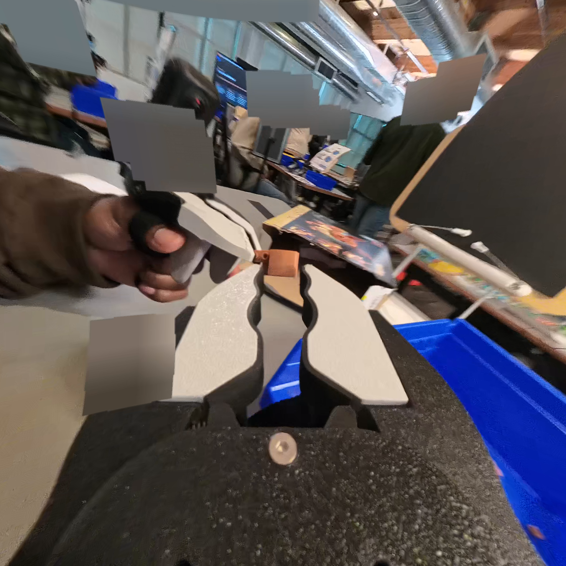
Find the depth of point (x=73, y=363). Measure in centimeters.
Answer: 20.5 cm
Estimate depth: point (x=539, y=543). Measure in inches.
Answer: 8.6 in
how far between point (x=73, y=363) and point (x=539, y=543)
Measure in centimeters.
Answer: 45.1 cm
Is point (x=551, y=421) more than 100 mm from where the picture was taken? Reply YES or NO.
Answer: YES
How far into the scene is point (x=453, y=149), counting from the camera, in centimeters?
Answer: 46.0 cm
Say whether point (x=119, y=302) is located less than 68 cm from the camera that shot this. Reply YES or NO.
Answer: YES
